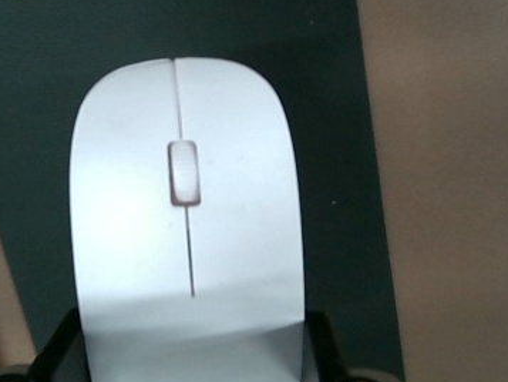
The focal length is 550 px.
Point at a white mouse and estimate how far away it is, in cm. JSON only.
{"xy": [188, 250], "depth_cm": 13.9}
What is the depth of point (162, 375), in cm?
14.6
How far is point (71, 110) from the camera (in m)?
0.22
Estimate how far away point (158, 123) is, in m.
0.14
